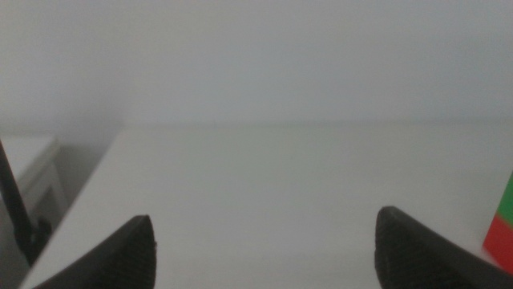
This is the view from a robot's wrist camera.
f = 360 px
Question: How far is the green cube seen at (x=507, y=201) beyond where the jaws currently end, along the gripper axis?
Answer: 20.9 cm

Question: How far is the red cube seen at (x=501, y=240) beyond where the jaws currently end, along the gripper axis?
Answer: 20.7 cm

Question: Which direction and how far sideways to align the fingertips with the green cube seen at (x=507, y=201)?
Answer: right by 24.0 cm

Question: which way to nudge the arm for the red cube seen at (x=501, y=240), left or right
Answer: right

